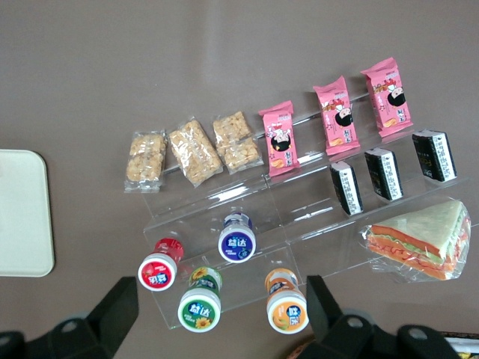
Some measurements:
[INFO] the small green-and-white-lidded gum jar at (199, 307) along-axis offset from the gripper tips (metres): 0.195
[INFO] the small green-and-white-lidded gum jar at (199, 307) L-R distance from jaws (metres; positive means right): -0.046
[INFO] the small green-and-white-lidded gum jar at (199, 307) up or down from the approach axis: down
